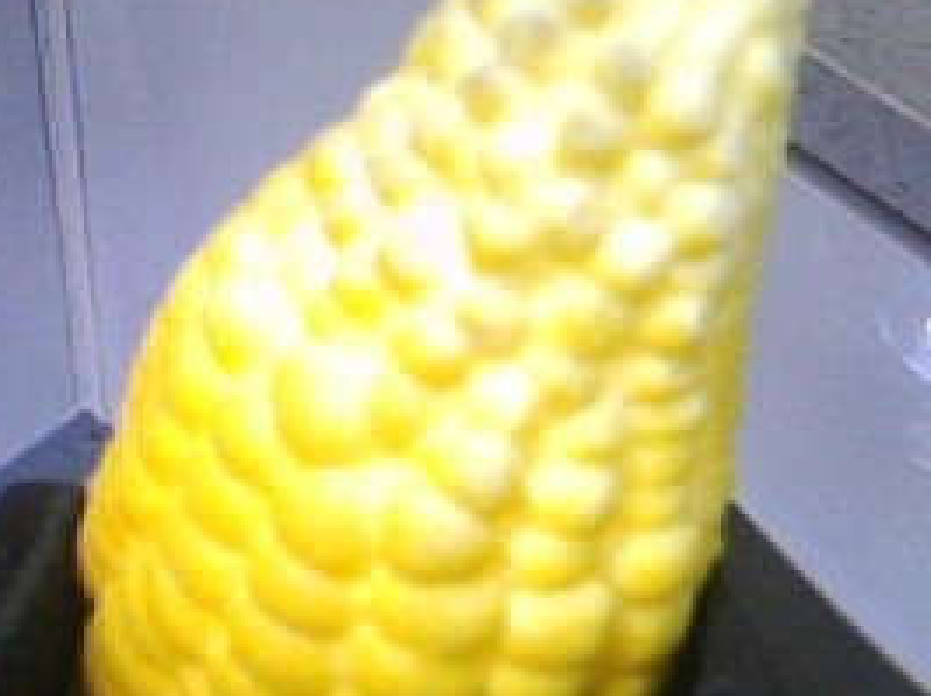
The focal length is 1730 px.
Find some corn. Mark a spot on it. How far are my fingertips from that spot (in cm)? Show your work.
Where the fingertips would meet: at (368, 603), depth ≈ 12.0 cm
Corn: at (414, 480), depth ≈ 9.4 cm
Forward = object depth − fingertip depth = 9.4 − 12.0 = -2.6 cm
Right of the fingertips ≈ 0.2 cm
Down from the fingertips ≈ -1.3 cm
Straight-line distance = √(forward² + right² + down²) = √((-2.6)² + 0.2² + (-1.3)²) = 2.9 cm
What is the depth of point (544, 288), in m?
0.091
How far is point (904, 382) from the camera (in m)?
0.639
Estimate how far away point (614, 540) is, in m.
0.097
